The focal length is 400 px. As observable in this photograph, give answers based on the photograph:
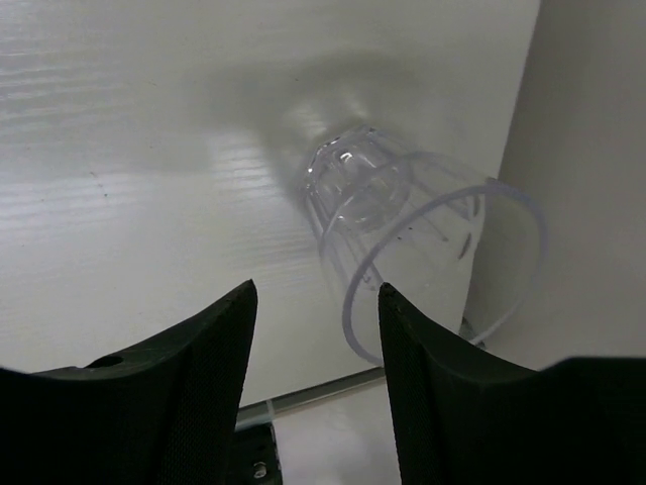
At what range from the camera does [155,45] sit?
0.148m

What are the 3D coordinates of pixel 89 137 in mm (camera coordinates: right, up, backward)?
(-98, 41, -158)

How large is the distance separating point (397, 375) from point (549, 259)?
194mm

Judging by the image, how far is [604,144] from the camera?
0.646 feet

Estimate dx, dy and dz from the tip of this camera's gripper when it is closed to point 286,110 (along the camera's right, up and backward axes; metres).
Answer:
(-0.015, 0.077, -0.029)

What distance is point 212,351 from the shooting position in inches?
3.63

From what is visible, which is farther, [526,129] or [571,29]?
[526,129]

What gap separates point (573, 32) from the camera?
18.5 centimetres

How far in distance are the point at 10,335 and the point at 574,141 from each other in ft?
1.001

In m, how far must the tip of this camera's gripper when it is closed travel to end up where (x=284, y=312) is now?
0.103

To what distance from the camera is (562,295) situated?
0.803 ft

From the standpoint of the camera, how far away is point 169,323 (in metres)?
0.222

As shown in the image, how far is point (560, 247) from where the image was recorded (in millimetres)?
237

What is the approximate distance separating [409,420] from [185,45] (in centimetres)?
15.1

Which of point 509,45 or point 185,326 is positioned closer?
point 185,326

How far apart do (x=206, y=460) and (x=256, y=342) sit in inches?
6.54

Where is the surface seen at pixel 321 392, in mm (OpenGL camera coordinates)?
(-8, -117, -304)

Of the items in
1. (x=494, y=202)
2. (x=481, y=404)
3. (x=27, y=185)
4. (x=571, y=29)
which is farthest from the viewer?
(x=494, y=202)

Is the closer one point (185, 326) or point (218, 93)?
point (185, 326)

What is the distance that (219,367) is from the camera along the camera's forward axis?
0.097 meters

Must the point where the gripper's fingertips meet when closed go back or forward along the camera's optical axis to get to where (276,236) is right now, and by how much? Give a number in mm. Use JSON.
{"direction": "forward", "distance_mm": 64}

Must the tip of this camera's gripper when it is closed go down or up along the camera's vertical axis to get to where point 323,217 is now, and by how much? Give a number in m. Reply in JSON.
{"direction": "up", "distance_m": 0.031}

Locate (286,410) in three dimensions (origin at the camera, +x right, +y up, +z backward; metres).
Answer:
(-0.034, -0.129, -0.297)

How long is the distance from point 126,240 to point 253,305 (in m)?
0.088

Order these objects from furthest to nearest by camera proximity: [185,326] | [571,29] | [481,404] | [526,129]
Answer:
[526,129] > [571,29] > [185,326] > [481,404]

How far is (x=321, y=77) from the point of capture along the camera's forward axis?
17.5 centimetres

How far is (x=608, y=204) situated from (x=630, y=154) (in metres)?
0.028
